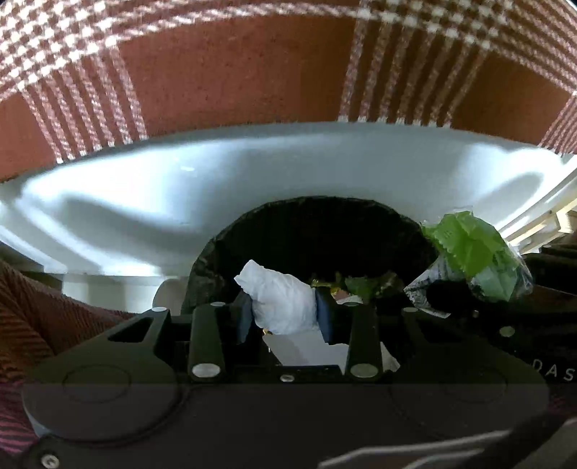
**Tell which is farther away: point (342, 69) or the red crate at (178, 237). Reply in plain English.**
I don't see the red crate anywhere in the frame.

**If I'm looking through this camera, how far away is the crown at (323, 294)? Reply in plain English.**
I'd need a view that shows the crown, and this one doesn't.

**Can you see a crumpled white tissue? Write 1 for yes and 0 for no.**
1

